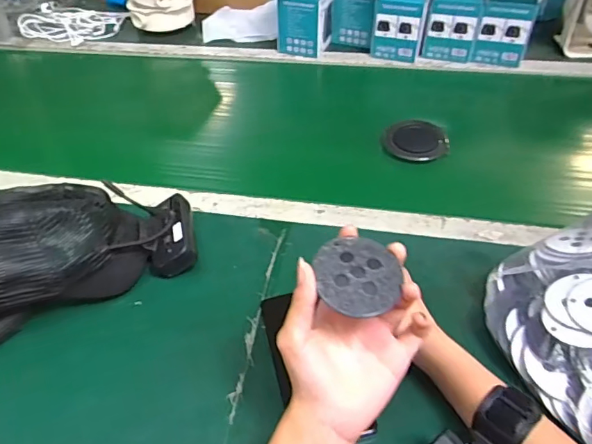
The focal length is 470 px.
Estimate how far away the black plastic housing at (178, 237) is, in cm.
55.9
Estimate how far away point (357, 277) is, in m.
0.330
